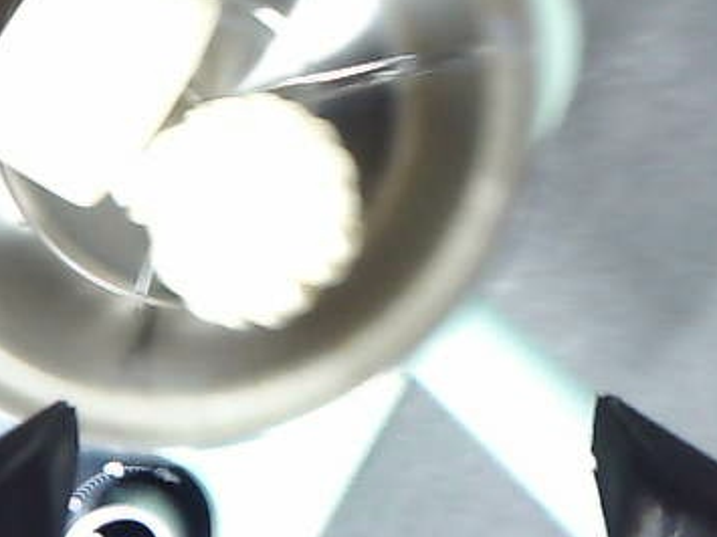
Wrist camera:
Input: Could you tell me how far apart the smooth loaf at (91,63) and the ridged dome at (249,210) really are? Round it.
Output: 5 centimeters
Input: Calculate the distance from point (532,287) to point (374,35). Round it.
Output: 15 centimeters
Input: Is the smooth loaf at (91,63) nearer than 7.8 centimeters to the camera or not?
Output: nope
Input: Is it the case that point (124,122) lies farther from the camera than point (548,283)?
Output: nope
